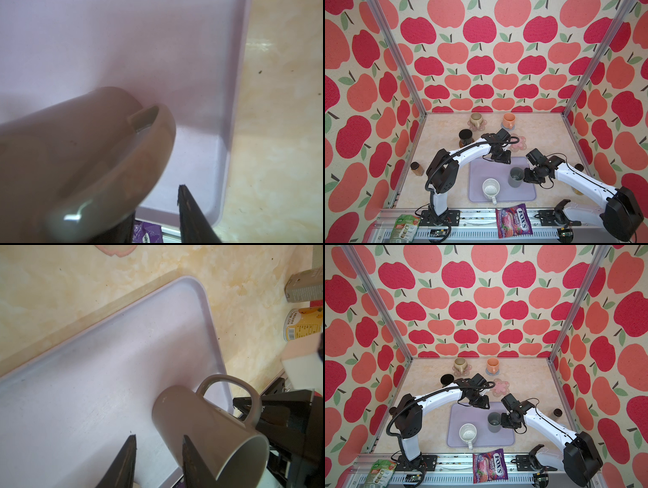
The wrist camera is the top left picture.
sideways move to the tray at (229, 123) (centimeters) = right 6
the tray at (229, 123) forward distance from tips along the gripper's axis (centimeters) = 4
